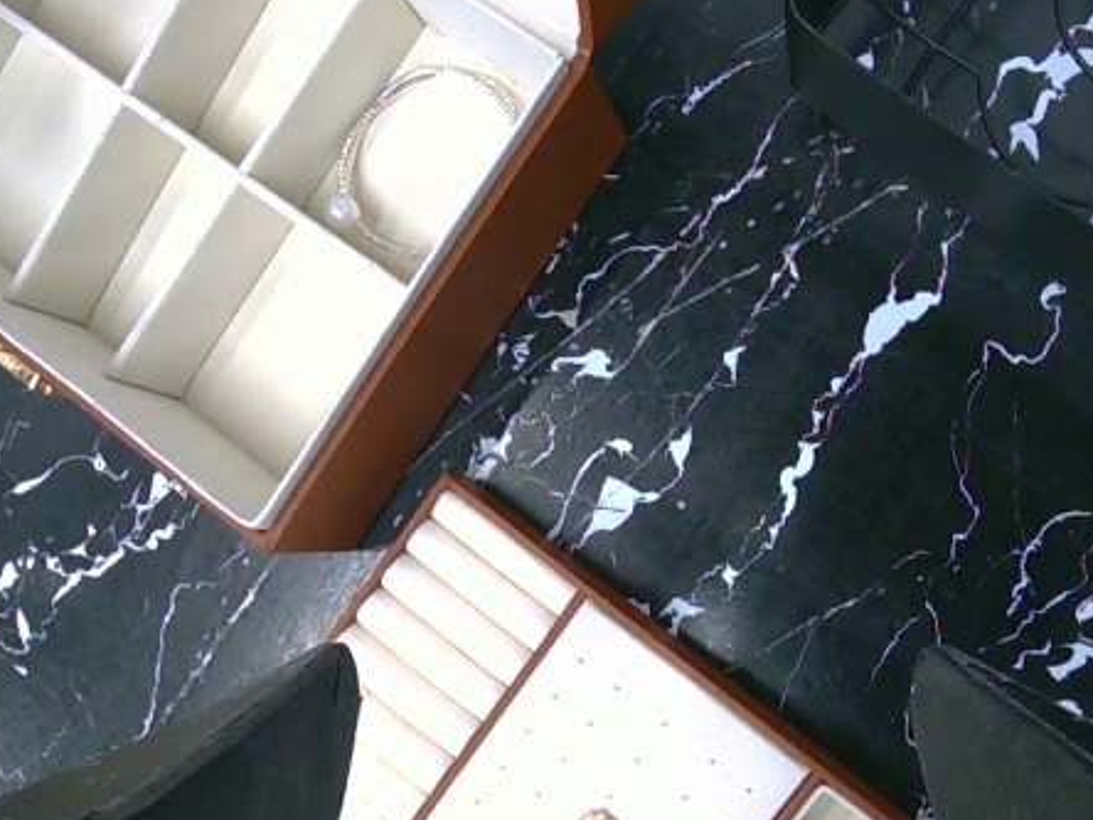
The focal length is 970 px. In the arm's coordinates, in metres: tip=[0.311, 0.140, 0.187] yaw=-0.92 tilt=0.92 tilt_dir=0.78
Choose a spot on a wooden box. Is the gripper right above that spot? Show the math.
Wooden box: pixel (87, 72)
Spot straight below the gripper: (725, 619)
Error right in the image ≈ -0.211 m
Error up in the image ≈ 0.186 m
Image right, in the arm's axes = (cos(yaw), sin(yaw)) = (cos(-0.92), sin(-0.92)) = (0.606, -0.796)
Image up, in the arm's axes = (-sin(yaw), cos(yaw)) = (0.796, 0.606)
Move = error right × image right + error up × image up = -0.211 × (0.606, -0.796) + 0.186 × (0.796, 0.606) = (0.020, 0.281) m
Target = tip + move = (0.311, 0.140) + (0.020, 0.281) = (0.331, 0.421) m
Distance to move = √(0.020² + 0.281²) = 0.282 m
Lined up (within 0.02 m)? 0.282 ≥ 0.02, so no
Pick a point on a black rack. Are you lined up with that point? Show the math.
Black rack: pixel (909, 35)
Spot straight below the gripper: (725, 619)
Error right in the image ≈ 0.063 m
Error up in the image ≈ 0.190 m
Image right, in the arm's axes = (cos(yaw), sin(yaw)) = (cos(-0.92), sin(-0.92)) = (0.606, -0.796)
Image up, in the arm's axes = (-sin(yaw), cos(yaw)) = (0.796, 0.606)
Move = error right × image right + error up × image up = 0.063 × (0.606, -0.796) + 0.190 × (0.796, 0.606) = (0.189, 0.065) m
Target = tip + move = (0.311, 0.140) + (0.189, 0.065) = (0.500, 0.205) m
Distance to move = √(0.189² + 0.065²) = 0.200 m
Lined up (within 0.02 m)? 0.200 ≥ 0.02, so no
